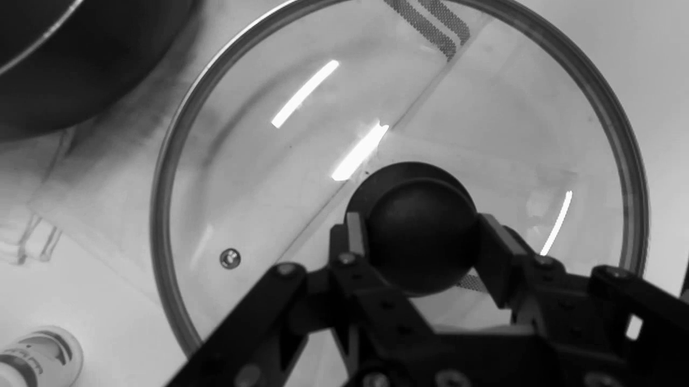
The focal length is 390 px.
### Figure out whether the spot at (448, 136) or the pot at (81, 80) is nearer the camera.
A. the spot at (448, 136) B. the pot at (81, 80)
B.

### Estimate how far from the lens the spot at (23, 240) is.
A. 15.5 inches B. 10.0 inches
B.

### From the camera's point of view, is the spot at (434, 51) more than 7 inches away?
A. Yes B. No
A.

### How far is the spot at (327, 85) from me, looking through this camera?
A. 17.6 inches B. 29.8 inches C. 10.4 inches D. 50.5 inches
C.

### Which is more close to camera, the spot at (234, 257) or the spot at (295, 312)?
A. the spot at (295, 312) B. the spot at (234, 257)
A.

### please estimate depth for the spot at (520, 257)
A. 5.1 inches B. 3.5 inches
A.

